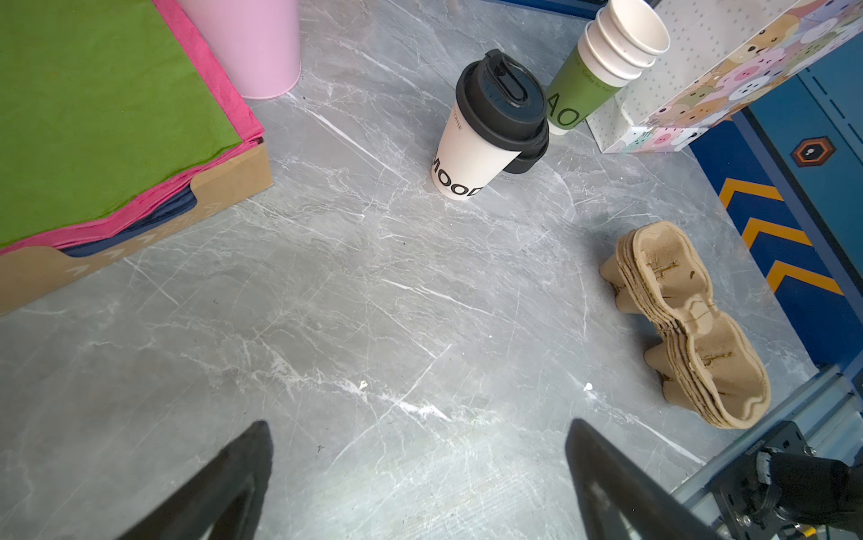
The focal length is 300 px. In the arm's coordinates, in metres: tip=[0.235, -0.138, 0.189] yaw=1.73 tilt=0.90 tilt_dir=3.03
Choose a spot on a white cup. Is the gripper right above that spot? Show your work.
White cup: at (469, 162)
Where the gripper would land: (348, 415)
Offset right in the picture ≈ 0.088 m
Offset up in the picture ≈ 0.209 m
Picture right, in the arm's axes = (cos(yaw), sin(yaw)) = (cos(1.73), sin(1.73)) = (-0.159, 0.987)
Picture up, in the arm's axes = (-sin(yaw), cos(yaw)) = (-0.987, -0.159)
Move = offset right · picture right + offset up · picture up = 0.088 · (-0.159, 0.987) + 0.209 · (-0.987, -0.159) = (-0.220, 0.054) m
Target = tip + move = (0.235, -0.138) + (-0.220, 0.054) = (0.015, -0.084) m
Distance to move = √((-0.220)² + 0.054²) = 0.227 m
Lined up (within 0.02 m)? 0.227 ≥ 0.02, so no
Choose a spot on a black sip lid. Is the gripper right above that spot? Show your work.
Black sip lid: at (499, 92)
Where the gripper would land: (348, 415)
Offset right in the picture ≈ 0.090 m
Offset up in the picture ≈ 0.233 m
Picture right, in the arm's axes = (cos(yaw), sin(yaw)) = (cos(1.73), sin(1.73)) = (-0.159, 0.987)
Picture up, in the arm's axes = (-sin(yaw), cos(yaw)) = (-0.987, -0.159)
Move = offset right · picture right + offset up · picture up = 0.090 · (-0.159, 0.987) + 0.233 · (-0.987, -0.159) = (-0.244, 0.052) m
Target = tip + move = (0.235, -0.138) + (-0.244, 0.052) = (-0.009, -0.086) m
Distance to move = √((-0.244)² + 0.052²) = 0.249 m
Lined up (within 0.02 m)? 0.249 ≥ 0.02, so no
